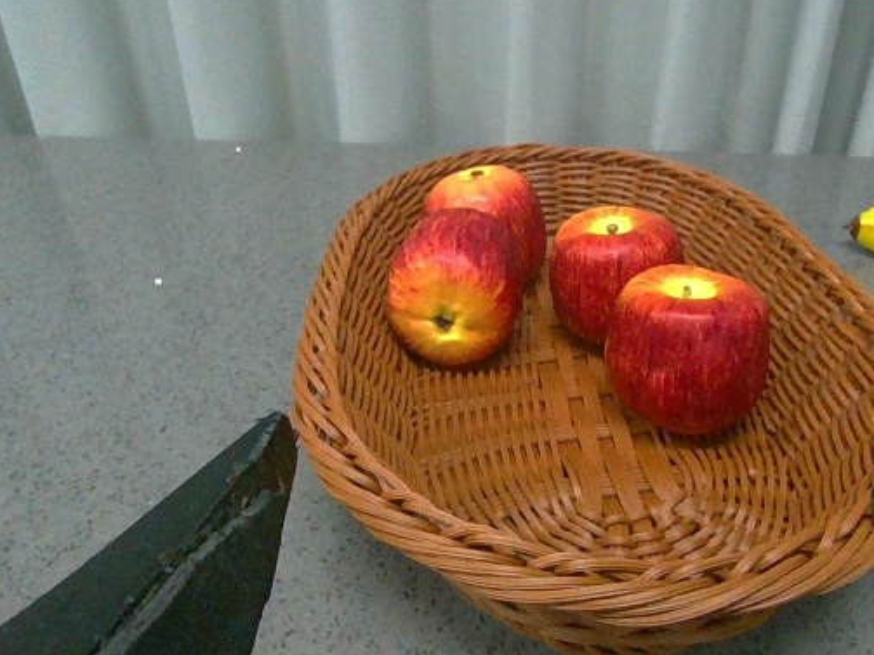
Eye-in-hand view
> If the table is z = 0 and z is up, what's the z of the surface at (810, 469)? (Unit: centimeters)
2.3
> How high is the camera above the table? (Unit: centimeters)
22.0
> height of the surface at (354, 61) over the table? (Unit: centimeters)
7.7
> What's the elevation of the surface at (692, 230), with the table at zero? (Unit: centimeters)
4.1
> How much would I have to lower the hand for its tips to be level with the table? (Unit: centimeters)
15.2
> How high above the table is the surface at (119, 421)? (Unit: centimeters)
0.0
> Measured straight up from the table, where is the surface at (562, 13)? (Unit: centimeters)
12.1
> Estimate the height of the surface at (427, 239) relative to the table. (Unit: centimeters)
7.8
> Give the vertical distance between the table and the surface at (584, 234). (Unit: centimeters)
7.2
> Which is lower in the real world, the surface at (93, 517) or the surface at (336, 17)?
surface at (93, 517)
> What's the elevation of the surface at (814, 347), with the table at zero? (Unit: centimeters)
4.4
